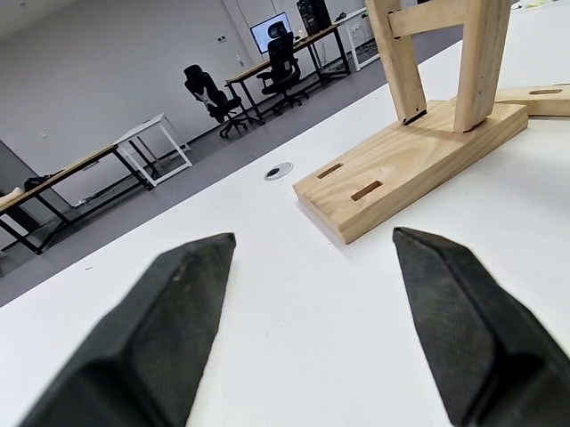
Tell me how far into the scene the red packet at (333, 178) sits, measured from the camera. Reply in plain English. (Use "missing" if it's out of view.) missing
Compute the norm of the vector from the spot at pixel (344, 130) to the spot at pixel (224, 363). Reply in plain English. The vector from the spot at pixel (344, 130) to the spot at pixel (224, 363) has a length of 42.7 cm.
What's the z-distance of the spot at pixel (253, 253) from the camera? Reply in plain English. The distance from the camera to the spot at pixel (253, 253) is 31.5 cm.
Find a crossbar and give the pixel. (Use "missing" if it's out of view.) (433, 15)
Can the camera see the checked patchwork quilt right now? Nope
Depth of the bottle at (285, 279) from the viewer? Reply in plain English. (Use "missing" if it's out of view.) missing
